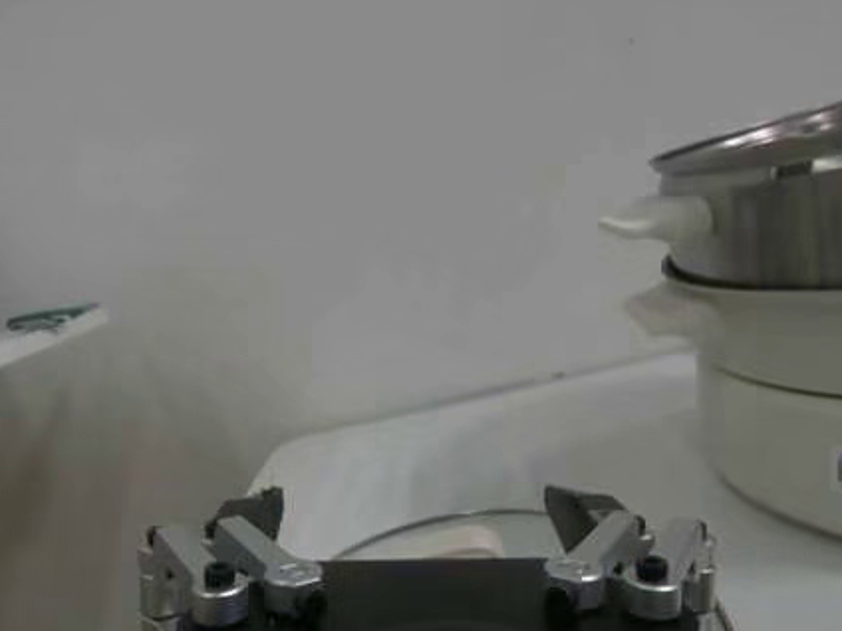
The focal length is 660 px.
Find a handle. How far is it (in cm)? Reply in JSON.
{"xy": [664, 219], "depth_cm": 37.3}
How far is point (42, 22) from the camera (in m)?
0.708
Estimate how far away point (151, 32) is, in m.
0.696
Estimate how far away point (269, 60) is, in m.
0.686
